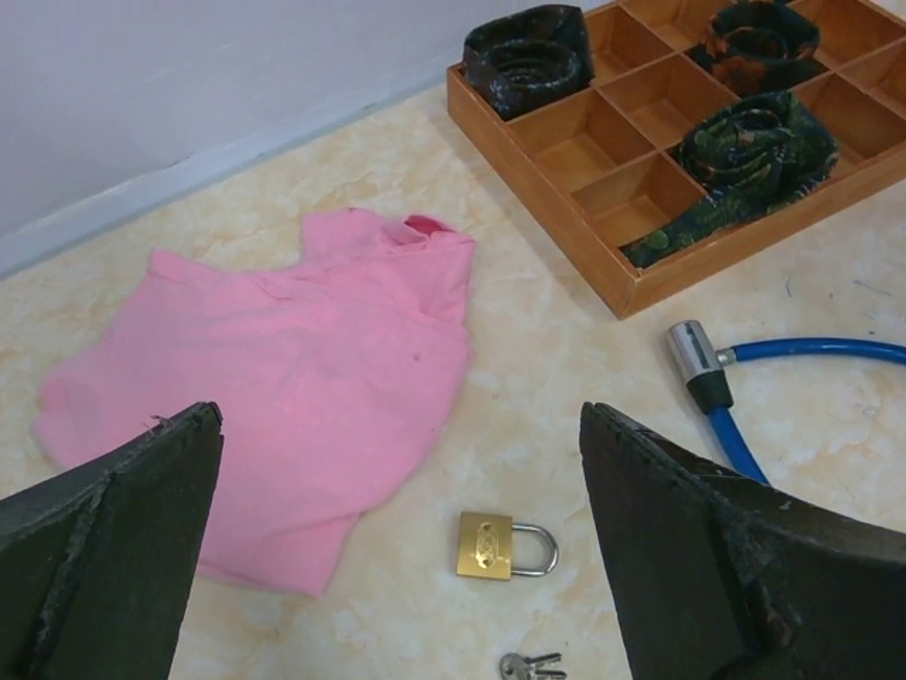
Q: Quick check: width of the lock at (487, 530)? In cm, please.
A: 3.4cm.
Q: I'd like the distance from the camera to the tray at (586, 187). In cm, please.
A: 44.5cm.
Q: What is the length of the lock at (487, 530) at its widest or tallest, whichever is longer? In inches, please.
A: 2.4in.
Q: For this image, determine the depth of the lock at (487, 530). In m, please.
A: 0.363m.
